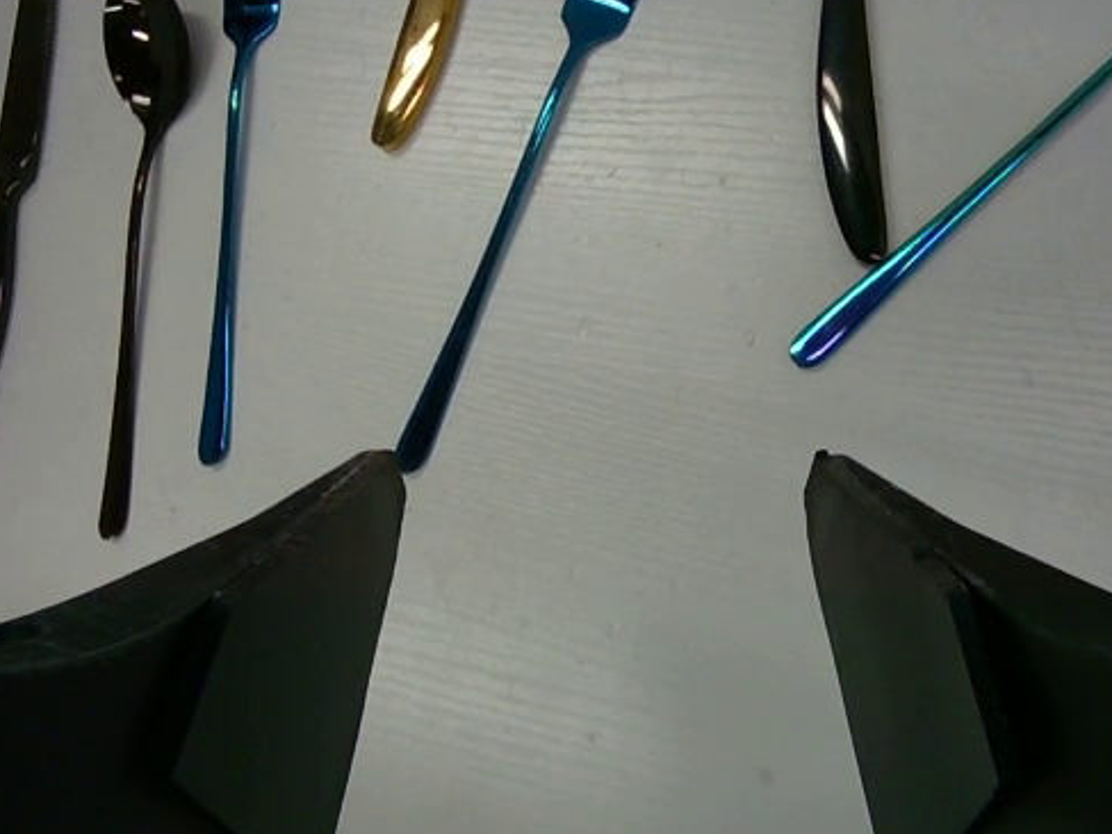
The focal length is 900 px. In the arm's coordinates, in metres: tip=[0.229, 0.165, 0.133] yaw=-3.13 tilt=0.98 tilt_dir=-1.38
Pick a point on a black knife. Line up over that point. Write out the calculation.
Black knife: pixel (30, 55)
Spot straight below the gripper: (716, 456)
Gap right in the image ~ -0.270 m
Gap up in the image ~ 0.159 m
Image right, in the arm's axes = (cos(yaw), sin(yaw)) = (cos(-3.13), sin(-3.13)) = (-1.000, -0.012)
Image up, in the arm's axes = (-sin(yaw), cos(yaw)) = (0.012, -1.000)
Move = gap right * image right + gap up * image up = -0.270 * (-1.000, -0.012) + 0.159 * (0.012, -1.000) = (0.272, -0.156) m
Goal = tip + move = (0.229, 0.165) + (0.272, -0.156) = (0.501, 0.009) m
Length of the move = sqrt(0.272**2 + (-0.156)**2) = 0.314 m
Lined up to begin with (within 0.02 m)? 0.314 >= 0.02, so no
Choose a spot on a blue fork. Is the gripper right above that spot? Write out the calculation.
Blue fork: pixel (598, 7)
Spot straight below the gripper: (716, 456)
Gap right in the image ~ -0.035 m
Gap up in the image ~ 0.147 m
Image right, in the arm's axes = (cos(yaw), sin(yaw)) = (cos(-3.13), sin(-3.13)) = (-1.000, -0.012)
Image up, in the arm's axes = (-sin(yaw), cos(yaw)) = (0.012, -1.000)
Move = gap right * image right + gap up * image up = -0.035 * (-1.000, -0.012) + 0.147 * (0.012, -1.000) = (0.037, -0.147) m
Goal = tip + move = (0.229, 0.165) + (0.037, -0.147) = (0.266, 0.018) m
Length of the move = sqrt(0.037**2 + (-0.147)**2) = 0.152 m
Lined up (within 0.02 m)? 0.152 >= 0.02, so no
